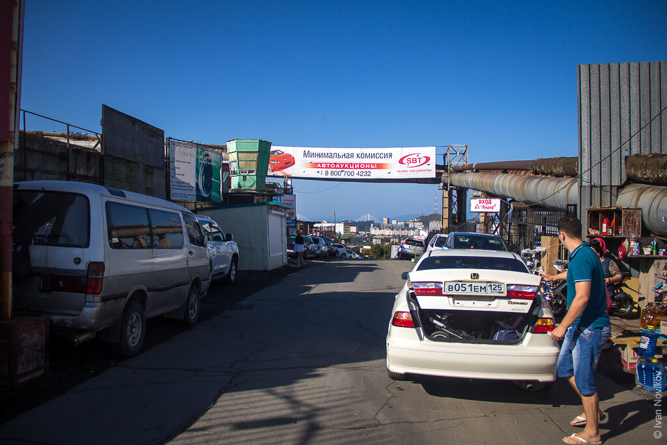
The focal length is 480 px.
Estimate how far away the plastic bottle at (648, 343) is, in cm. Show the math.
Edges: (650, 328), (646, 358)
Real size ~ 32.0 cm
Size in pixels = sqrt((650 - 646)**2 + (358 - 328)**2) = 30 px
Distance from the camera = focal length * real size / size in pixels = 480 * 32.0 / 30 = 512.0 cm
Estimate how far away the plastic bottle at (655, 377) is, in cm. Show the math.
Edges: (657, 358), (657, 392)
Real size ~ 33.1 cm
Size in pixels = 392 - 358 = 34 px
Distance from the camera = focal length * real size / size in pixels = 480 * 33.1 / 34 = 467.3 cm
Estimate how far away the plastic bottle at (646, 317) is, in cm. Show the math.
Edges: (648, 302), (647, 328)
Real size ~ 37.8 cm
Size in pixels = sqrt((648 - 647)**2 + (328 - 302)**2) = 26 px
Distance from the camera = focal length * real size / size in pixels = 480 * 37.8 / 26 = 697.8 cm
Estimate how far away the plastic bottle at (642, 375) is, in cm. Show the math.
Edges: (643, 358), (640, 387)
Real size ~ 29.6 cm
Size in pixels = sqrt((643 - 640)**2 + (387 - 358)**2) = 29 px
Distance from the camera = focal length * real size / size in pixels = 480 * 29.6 / 29 = 489.9 cm
